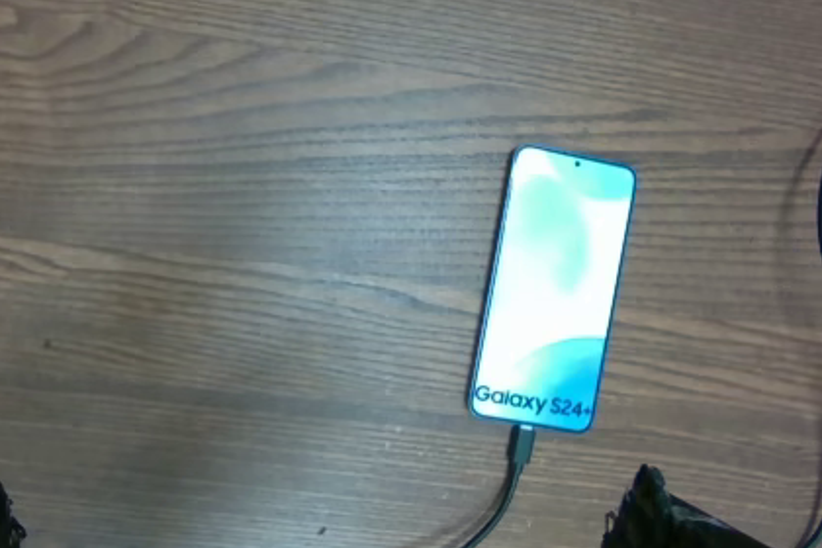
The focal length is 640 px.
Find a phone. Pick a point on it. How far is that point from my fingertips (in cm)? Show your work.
Where the fingertips would meet: at (317, 517), depth ≈ 9.5 cm
Phone: at (568, 190), depth ≈ 36.4 cm
Ahead = object depth − fingertip depth = 36.4 − 9.5 = 26.9 cm
Right of the fingertips ≈ 14.1 cm
Down from the fingertips ≈ -9.2 cm
Straight-line distance = √(ahead² + right² + down²) = √(26.9² + 14.1² + (-9.2)²) = 31.7 cm
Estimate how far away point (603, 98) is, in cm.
37.4
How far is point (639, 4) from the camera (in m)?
0.38
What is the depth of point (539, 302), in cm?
36.3
